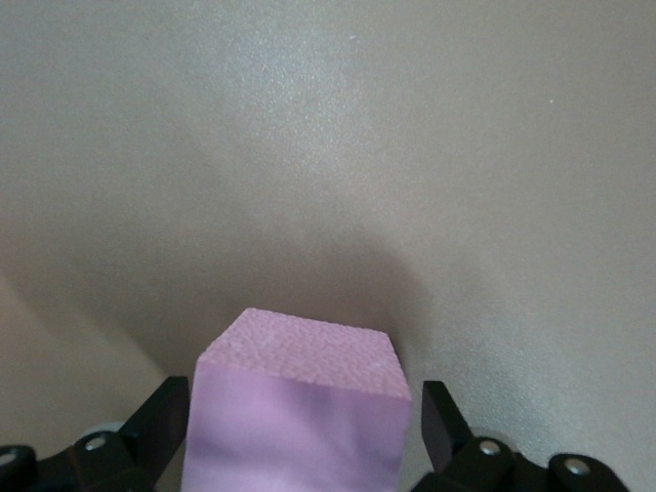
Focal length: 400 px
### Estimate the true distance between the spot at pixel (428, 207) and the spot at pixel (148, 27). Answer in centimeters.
13.2 cm

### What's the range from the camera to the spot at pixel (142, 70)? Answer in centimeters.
15.7 cm

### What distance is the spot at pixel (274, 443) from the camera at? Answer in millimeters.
107 mm

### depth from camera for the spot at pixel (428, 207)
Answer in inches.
6.3 in

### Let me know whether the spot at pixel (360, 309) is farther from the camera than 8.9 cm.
Yes

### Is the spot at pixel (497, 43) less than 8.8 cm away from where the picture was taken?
No

